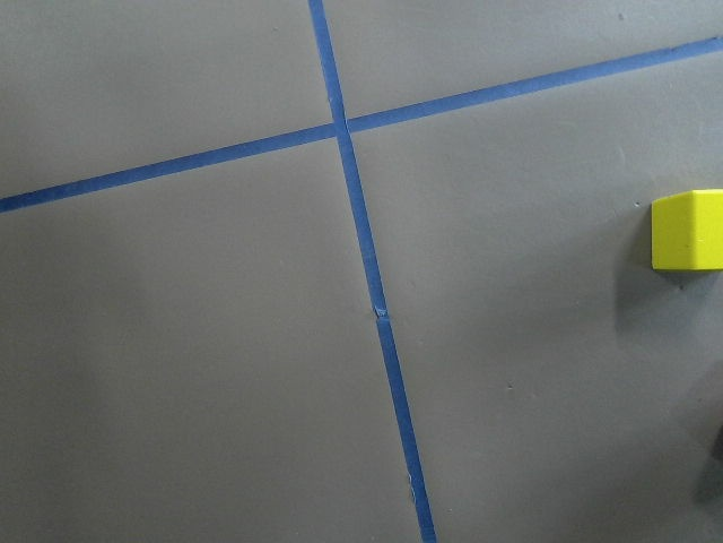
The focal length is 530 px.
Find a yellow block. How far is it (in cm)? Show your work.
Position in the image: (689, 217)
Edges: (687, 192), (687, 269)
Span in pixels = 269 - 192 = 77 px
Physical span ~ 4.7 cm
Distance from the camera = focal length * physical span / span in pixels = 530 * 4.7 / 77 = 32.4 cm
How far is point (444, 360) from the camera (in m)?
0.367
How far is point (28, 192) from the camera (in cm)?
37.6
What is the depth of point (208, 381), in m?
0.372
